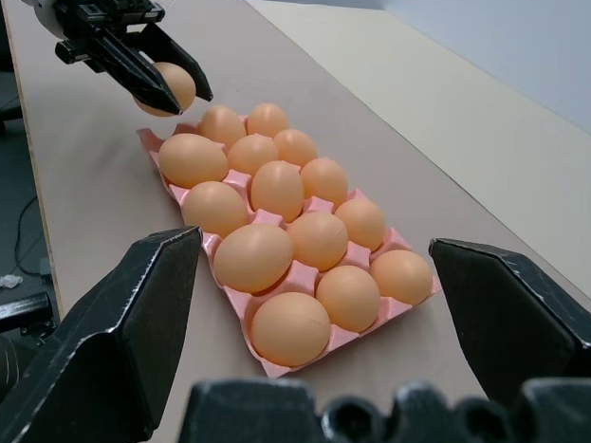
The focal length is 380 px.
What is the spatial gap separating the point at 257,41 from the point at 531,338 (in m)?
0.621

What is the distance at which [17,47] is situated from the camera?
0.416 metres

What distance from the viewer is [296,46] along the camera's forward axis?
61.5 cm

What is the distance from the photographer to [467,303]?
85mm

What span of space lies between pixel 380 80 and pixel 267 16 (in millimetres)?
276

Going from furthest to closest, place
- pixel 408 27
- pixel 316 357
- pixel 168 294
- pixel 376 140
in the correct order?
pixel 408 27 → pixel 376 140 → pixel 316 357 → pixel 168 294

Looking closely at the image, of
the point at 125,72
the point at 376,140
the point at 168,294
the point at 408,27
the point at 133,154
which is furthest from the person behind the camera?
the point at 408,27

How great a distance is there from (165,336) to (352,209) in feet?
0.685

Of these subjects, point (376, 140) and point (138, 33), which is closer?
point (138, 33)

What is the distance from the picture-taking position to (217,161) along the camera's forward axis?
272mm

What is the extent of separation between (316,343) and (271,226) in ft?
0.244

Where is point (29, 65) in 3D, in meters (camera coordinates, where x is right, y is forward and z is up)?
(-0.285, 0.394, 0.167)

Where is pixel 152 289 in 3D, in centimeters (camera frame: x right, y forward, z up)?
(-2.5, 6.6, -1.2)

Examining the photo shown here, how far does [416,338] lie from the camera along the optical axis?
251mm

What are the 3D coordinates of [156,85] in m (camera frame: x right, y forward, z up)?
(-0.095, 0.254, 0.093)

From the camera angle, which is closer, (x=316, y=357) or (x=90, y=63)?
(x=316, y=357)

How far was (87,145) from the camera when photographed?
322mm

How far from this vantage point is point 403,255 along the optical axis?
251mm

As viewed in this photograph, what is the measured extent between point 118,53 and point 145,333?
247 millimetres

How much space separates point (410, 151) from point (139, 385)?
16.63 inches

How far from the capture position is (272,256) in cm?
21.7

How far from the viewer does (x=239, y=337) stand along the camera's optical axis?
0.740 ft
